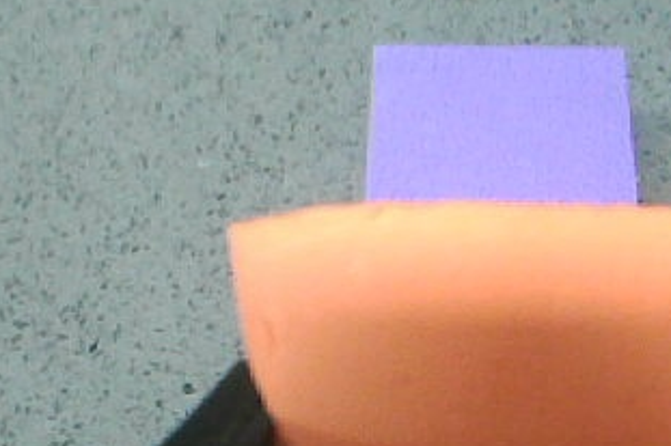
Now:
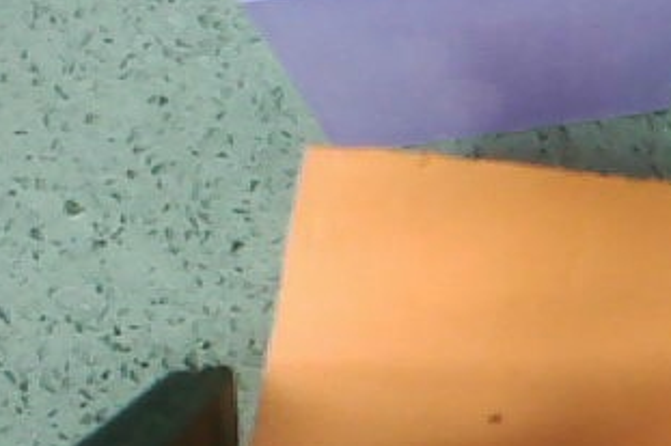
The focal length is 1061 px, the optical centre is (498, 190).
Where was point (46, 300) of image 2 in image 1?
out of view
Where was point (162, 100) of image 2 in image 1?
hidden
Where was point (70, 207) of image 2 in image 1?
[187, 388]
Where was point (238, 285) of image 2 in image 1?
out of view
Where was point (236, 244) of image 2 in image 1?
hidden
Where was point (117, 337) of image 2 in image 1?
out of view
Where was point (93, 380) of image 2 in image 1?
out of view
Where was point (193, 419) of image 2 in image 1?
on the gripper
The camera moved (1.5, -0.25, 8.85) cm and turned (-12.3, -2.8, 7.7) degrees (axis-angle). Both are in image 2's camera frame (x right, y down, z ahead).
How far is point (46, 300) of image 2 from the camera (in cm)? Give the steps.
In image 1: out of view, so can't triangulate
Estimated depth ~ 18.8 cm
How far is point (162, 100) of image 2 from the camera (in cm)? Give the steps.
In image 1: hidden, so can't triangulate
Estimated depth ~ 19.8 cm
